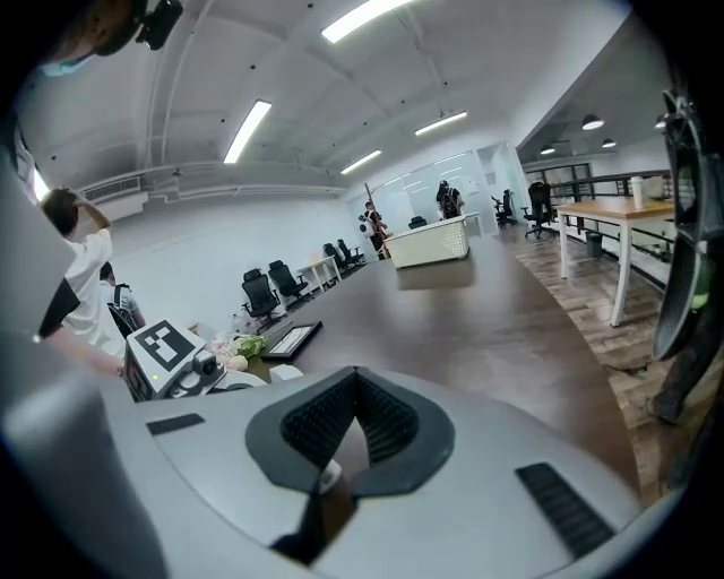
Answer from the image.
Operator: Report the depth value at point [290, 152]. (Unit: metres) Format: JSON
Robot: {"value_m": 3.48}
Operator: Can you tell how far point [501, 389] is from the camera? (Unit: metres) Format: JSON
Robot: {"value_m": 0.14}
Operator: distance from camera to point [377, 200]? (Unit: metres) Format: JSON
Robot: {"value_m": 5.14}
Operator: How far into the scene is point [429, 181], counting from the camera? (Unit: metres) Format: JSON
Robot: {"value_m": 4.16}
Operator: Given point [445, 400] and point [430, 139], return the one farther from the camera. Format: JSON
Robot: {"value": "point [430, 139]"}
